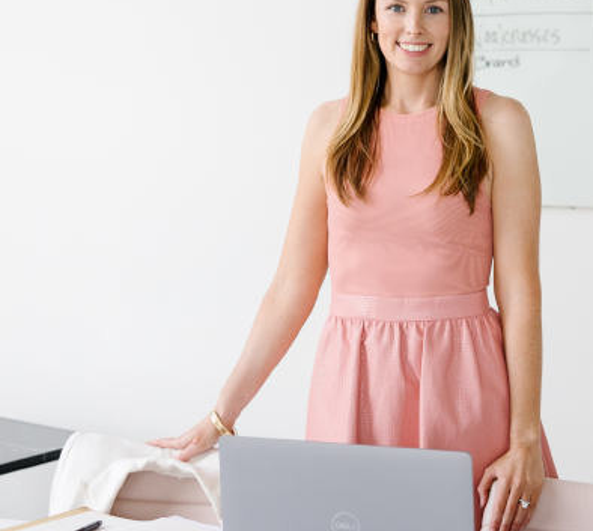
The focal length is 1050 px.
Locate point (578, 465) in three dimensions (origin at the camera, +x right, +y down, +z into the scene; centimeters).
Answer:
(76, 54, 280)

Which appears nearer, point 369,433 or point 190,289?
point 369,433

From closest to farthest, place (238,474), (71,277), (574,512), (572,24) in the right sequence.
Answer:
1. (238,474)
2. (574,512)
3. (572,24)
4. (71,277)

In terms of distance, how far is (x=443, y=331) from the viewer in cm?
174

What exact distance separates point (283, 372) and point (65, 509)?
1.35 metres

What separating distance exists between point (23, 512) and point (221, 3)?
169 centimetres

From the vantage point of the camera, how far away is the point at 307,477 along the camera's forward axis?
122cm

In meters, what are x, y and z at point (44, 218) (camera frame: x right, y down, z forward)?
(-0.76, -0.14, 3.19)

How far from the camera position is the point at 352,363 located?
176 cm

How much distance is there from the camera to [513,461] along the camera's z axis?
163 centimetres

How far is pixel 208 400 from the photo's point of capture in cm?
308

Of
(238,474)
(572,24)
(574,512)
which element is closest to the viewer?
(238,474)

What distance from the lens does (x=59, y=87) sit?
3.13 metres

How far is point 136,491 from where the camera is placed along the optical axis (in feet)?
5.71

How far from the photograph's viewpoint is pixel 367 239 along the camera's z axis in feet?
5.79

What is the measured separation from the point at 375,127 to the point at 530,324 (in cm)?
43

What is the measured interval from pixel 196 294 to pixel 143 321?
0.19m

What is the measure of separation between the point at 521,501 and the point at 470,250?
1.39ft

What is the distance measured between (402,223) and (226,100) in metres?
1.35

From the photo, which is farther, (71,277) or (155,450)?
(71,277)

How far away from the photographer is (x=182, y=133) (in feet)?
9.93

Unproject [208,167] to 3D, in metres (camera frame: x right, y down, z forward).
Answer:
(-0.25, -0.28, 3.02)

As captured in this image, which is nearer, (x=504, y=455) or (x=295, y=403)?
(x=504, y=455)
